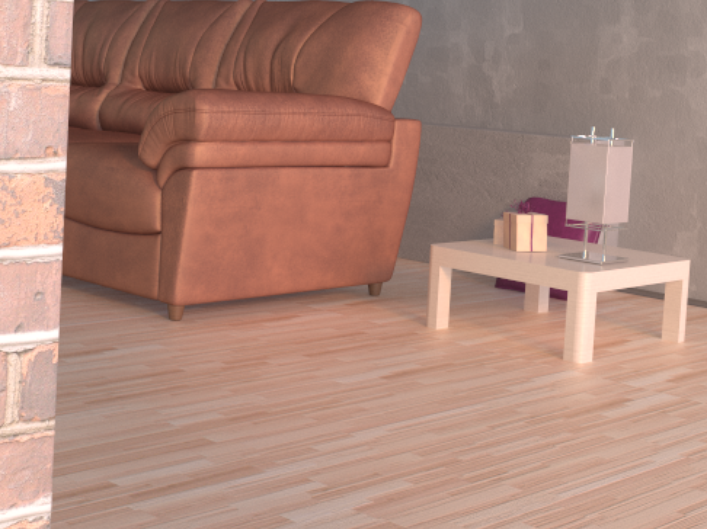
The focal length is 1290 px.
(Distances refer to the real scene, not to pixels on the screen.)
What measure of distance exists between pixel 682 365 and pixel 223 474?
62.2 inches

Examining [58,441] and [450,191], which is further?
[450,191]

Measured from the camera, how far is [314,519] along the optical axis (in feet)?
7.03

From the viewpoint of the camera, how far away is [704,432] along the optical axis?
9.24ft

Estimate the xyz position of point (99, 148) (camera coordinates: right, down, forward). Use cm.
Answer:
(-77, -35, 388)

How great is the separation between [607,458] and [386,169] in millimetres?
1669

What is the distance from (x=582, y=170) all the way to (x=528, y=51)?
1.37 m

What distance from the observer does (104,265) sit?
381cm

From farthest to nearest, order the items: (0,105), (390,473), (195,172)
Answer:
(195,172)
(390,473)
(0,105)

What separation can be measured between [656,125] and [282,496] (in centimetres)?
266

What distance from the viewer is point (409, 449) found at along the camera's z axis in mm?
2557

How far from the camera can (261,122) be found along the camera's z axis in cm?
358

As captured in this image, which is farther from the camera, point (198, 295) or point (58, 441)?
point (198, 295)

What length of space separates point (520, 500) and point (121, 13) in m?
3.26

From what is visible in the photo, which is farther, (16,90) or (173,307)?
(173,307)

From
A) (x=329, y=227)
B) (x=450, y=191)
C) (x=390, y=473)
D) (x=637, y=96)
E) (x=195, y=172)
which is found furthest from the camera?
(x=450, y=191)

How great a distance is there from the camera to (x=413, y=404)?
2895mm

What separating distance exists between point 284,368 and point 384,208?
106cm

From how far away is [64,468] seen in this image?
2313mm

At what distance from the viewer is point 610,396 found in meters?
3.08

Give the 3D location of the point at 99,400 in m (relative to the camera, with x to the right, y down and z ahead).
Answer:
(-0.54, 0.29, 2.77)

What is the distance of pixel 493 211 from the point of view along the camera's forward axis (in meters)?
4.77

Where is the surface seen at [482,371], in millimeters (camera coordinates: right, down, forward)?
(320, 264, 3257)
